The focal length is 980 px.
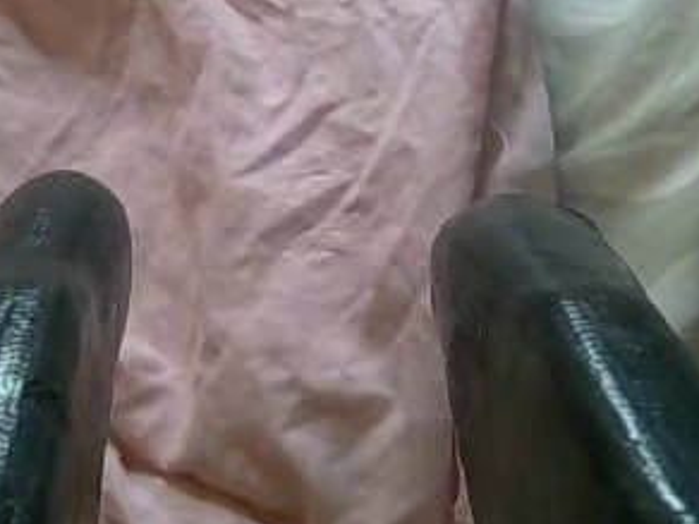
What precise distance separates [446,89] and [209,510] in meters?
0.11

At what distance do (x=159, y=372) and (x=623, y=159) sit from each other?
12.6cm

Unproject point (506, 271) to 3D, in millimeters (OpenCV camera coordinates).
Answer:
(13, 1, 86)

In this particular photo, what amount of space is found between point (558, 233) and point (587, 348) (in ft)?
0.07

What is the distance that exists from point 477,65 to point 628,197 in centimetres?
5.0

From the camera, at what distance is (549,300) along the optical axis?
78 millimetres

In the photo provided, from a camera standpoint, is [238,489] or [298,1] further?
[298,1]

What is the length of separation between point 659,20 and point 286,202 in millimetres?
123

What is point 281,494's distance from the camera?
0.19 m

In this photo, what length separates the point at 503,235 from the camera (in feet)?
0.30

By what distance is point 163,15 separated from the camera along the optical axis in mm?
260

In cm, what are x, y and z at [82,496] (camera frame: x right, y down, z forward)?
(-2.0, 1.8, 7.3)

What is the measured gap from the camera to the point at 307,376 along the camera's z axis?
0.20 meters

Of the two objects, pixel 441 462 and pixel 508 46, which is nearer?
pixel 441 462

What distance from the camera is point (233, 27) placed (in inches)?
10.04

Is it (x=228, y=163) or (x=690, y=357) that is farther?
(x=228, y=163)

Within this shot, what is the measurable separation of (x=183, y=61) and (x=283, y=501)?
0.12 meters

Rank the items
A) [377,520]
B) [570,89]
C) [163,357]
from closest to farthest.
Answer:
[377,520]
[163,357]
[570,89]

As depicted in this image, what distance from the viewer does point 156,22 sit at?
0.26 m

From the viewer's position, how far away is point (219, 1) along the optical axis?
26.1cm

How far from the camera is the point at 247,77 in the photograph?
0.803ft

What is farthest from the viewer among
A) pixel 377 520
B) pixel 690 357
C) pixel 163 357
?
pixel 163 357

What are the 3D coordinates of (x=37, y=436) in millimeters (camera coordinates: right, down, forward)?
(-20, 11, 61)
